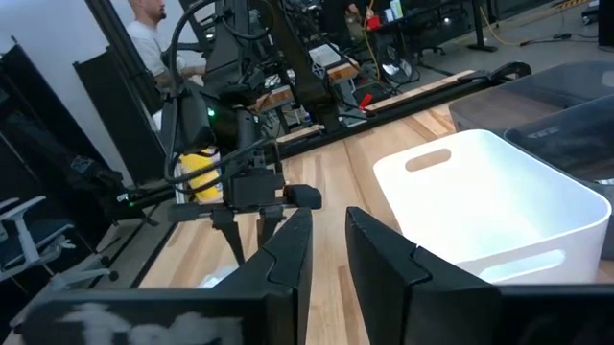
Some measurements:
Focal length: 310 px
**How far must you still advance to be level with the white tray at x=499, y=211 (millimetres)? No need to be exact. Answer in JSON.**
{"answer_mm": 213}

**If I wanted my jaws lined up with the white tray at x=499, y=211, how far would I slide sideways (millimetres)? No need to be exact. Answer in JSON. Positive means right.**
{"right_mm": 206}

